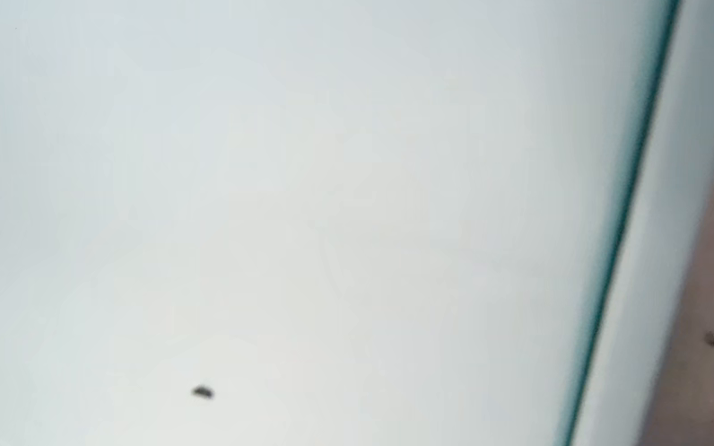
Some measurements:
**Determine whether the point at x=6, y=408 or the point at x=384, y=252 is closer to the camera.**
point at x=384, y=252

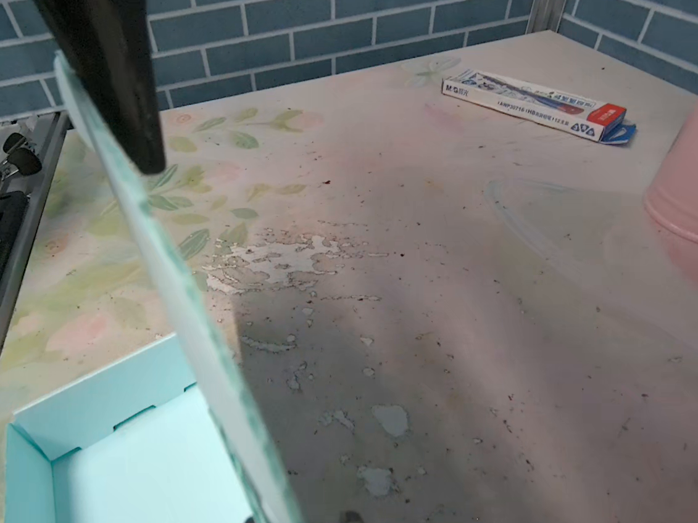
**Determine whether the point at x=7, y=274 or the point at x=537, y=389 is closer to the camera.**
point at x=537, y=389

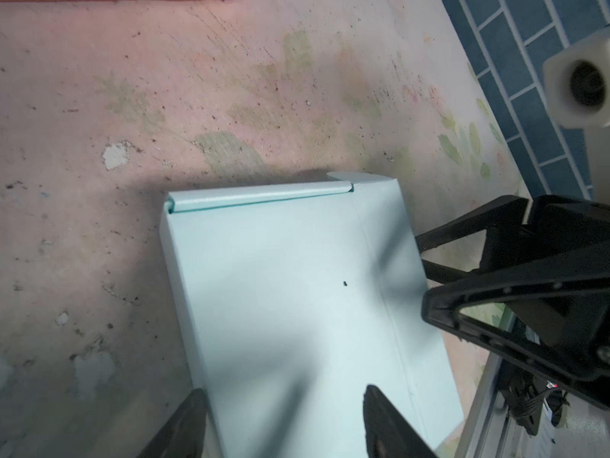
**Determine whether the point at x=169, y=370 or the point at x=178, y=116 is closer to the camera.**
point at x=169, y=370

